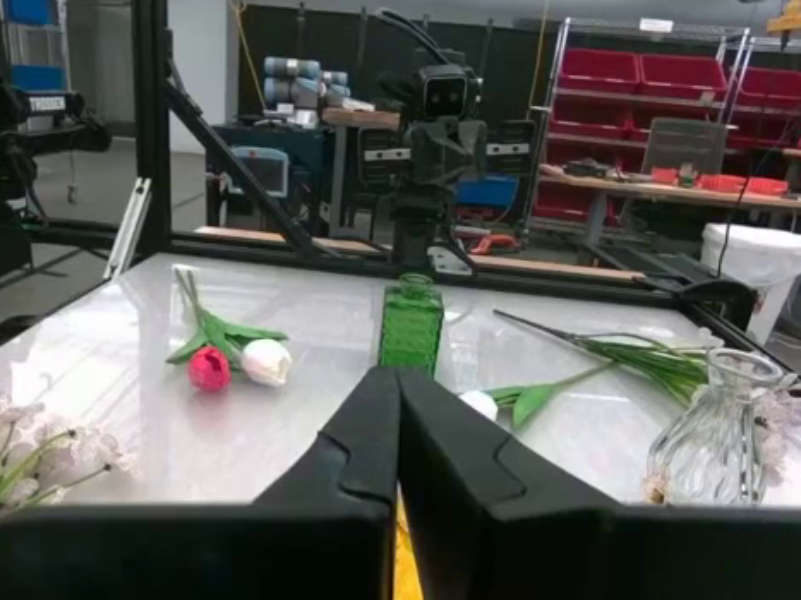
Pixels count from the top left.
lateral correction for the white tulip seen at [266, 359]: left
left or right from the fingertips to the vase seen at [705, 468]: right
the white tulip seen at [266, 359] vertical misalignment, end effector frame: down by 0.15 m
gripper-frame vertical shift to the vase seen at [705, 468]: down by 0.15 m
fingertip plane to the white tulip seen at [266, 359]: 0.30 m
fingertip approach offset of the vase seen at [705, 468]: 0.17 m
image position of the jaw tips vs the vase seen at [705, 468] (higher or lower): higher
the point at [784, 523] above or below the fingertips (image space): below
